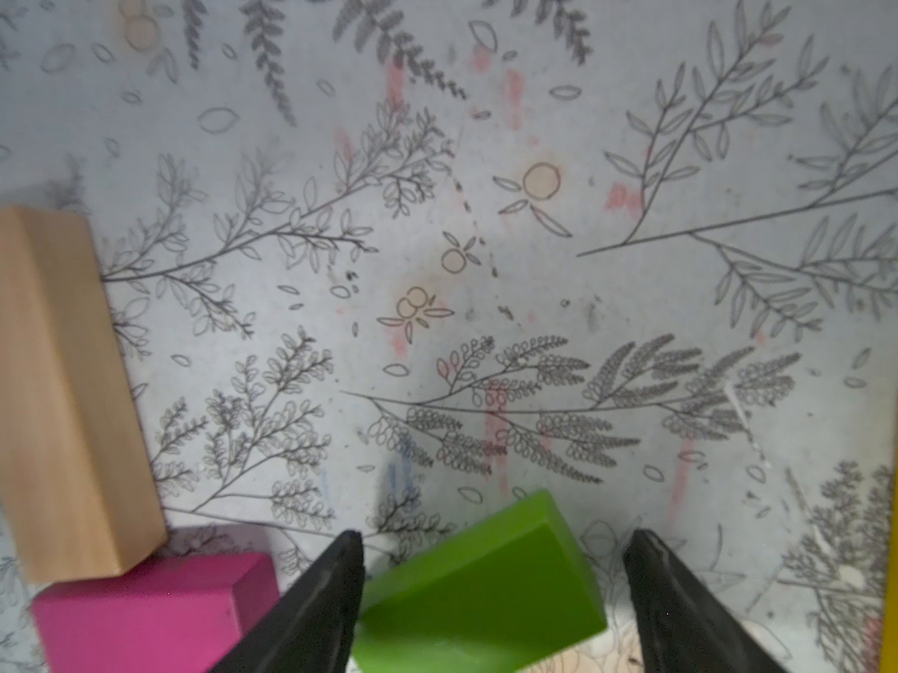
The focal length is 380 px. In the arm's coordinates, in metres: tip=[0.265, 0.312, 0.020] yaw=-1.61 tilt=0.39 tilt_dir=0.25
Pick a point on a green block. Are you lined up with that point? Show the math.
Green block: at (495, 599)
Spot straight below the gripper: (498, 551)
Error right in the picture ≈ 0.001 m
Error up in the picture ≈ -0.006 m
Picture right, in the arm's axes = (cos(yaw), sin(yaw)) = (cos(-1.61), sin(-1.61)) = (-0.039, -0.999)
Picture up, in the arm's axes = (-sin(yaw), cos(yaw)) = (0.999, -0.039)
Move = error right * picture right + error up * picture up = 0.001 * (-0.039, -0.999) + (-0.006) * (0.999, -0.039) = (-0.006, -0.001) m
Target = tip + move = (0.265, 0.312) + (-0.006, -0.001) = (0.259, 0.311) m
Length of the move = sqrt((-0.006)^2 + (-0.001)^2) = 0.006 m
Lined up (within 0.02 m)? 0.006 < 0.02, so yes
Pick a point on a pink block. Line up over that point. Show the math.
Pink block: at (162, 618)
Spot straight below the gripper: (498, 551)
Error right in the picture ≈ -0.085 m
Error up in the picture ≈ -0.018 m
Picture right, in the arm's axes = (cos(yaw), sin(yaw)) = (cos(-1.61), sin(-1.61)) = (-0.039, -0.999)
Picture up, in the arm's axes = (-sin(yaw), cos(yaw)) = (0.999, -0.039)
Move = error right * picture right + error up * picture up = -0.085 * (-0.039, -0.999) + (-0.018) * (0.999, -0.039) = (-0.015, 0.086) m
Target = tip + move = (0.265, 0.312) + (-0.015, 0.086) = (0.250, 0.398) m
Length of the move = sqrt((-0.015)^2 + 0.086^2) = 0.087 m
Lined up to begin with (within 0.02 m)? 0.087 >= 0.02, so no
